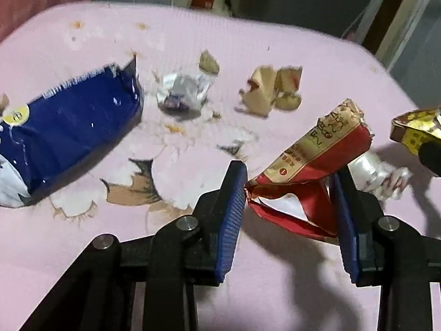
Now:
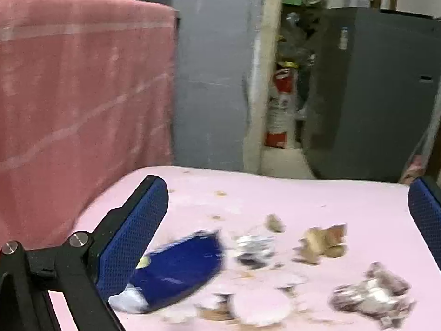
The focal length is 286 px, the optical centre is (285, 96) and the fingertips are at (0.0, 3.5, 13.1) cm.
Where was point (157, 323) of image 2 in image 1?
[48, 220]
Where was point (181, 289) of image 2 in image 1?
[80, 156]
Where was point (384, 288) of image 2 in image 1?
[366, 153]
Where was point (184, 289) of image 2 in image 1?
[85, 156]
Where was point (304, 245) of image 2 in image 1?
[251, 88]
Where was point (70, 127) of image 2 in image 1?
out of view
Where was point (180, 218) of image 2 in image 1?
[86, 56]
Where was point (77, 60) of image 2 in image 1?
out of view
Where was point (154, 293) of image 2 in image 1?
[40, 166]
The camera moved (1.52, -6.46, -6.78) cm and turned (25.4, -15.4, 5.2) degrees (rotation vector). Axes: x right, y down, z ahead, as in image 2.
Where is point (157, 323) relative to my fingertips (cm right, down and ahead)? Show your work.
In image 1: (48, 220)
Lens distortion: too large to triangulate
Depth ~ 14.8 cm
Right of the camera ~ -9.7 cm
Down from the camera ~ 17.1 cm
Offset = (right, down, depth) - fingertips = (-9.7, 17.1, 14.8) - (0.0, 3.5, 13.1) = (-9.7, 13.6, 1.7) cm
Between the fingers? no
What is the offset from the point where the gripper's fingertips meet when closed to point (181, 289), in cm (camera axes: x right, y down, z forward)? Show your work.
In image 1: (80, 156)
Lens distortion: too large to triangulate
Depth ~ 18.0 cm
Right of the camera ~ -8.4 cm
Down from the camera ~ 15.4 cm
Offset = (right, down, depth) - fingertips = (-8.4, 15.4, 18.0) - (0.0, 3.5, 13.1) = (-8.4, 11.9, 4.9) cm
Between the fingers? no
